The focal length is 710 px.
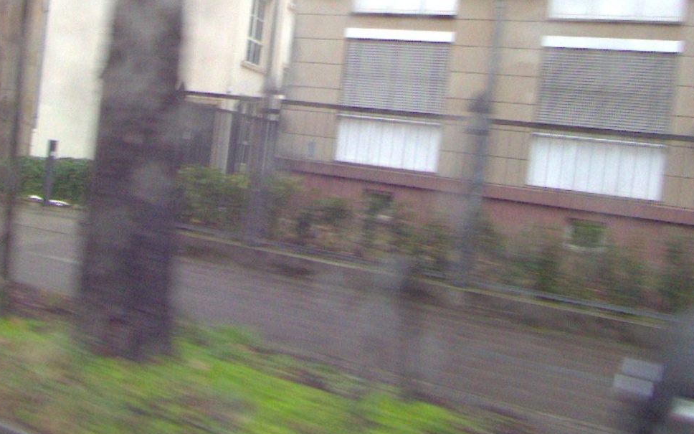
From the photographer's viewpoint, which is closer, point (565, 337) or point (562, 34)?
point (565, 337)

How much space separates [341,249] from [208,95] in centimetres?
283

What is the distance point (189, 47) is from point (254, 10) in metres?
21.1

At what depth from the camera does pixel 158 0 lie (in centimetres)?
411

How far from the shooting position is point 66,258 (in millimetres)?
7720

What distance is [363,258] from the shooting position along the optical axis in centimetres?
1006

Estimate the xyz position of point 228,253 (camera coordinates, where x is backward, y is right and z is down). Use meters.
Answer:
(-8.58, -1.46, 0.44)

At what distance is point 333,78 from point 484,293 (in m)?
7.69

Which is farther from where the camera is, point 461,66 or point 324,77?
point 324,77

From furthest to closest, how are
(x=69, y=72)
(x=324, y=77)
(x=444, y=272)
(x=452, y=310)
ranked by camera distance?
1. (x=69, y=72)
2. (x=324, y=77)
3. (x=444, y=272)
4. (x=452, y=310)

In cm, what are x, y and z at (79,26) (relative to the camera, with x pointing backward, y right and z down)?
(-1870, -743, -508)

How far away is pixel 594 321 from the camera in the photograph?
7298 millimetres

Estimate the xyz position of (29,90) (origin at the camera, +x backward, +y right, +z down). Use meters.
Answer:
(-4.57, -2.17, -0.82)

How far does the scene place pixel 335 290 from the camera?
315 inches

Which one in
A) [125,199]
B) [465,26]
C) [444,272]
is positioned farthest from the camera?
[465,26]

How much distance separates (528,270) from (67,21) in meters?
15.0

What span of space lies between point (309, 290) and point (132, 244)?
12.7 feet

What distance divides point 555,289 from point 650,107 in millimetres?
6278

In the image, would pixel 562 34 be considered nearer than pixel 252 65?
Yes

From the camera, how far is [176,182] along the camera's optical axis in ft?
14.2

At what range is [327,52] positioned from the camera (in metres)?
14.4

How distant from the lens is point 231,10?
71.0 feet

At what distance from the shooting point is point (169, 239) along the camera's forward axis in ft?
14.1
